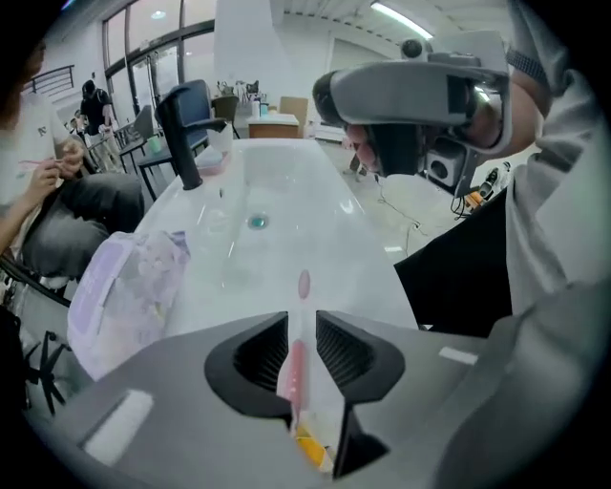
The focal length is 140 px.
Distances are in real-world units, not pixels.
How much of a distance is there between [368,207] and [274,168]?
1480 millimetres

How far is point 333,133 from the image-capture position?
2.797m

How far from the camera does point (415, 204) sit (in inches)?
66.85

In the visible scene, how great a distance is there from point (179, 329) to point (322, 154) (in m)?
0.546

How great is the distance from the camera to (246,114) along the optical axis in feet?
7.432

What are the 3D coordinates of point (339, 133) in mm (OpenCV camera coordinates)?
(844, -2457, 2752)

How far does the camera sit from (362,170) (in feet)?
6.352

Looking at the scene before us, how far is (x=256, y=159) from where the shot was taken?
1.320 feet

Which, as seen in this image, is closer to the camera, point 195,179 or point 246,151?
point 195,179

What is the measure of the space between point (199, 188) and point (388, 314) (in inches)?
16.33

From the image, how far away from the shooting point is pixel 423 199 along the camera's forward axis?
180.9 cm

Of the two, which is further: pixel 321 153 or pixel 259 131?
pixel 259 131

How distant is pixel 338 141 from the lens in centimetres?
283.8

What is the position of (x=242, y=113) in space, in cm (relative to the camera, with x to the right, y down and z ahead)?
(-120.2, -262.1, 222.5)

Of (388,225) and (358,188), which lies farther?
(358,188)

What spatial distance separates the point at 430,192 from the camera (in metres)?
1.961

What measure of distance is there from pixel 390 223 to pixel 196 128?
1732 mm

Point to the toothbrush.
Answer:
(292,363)
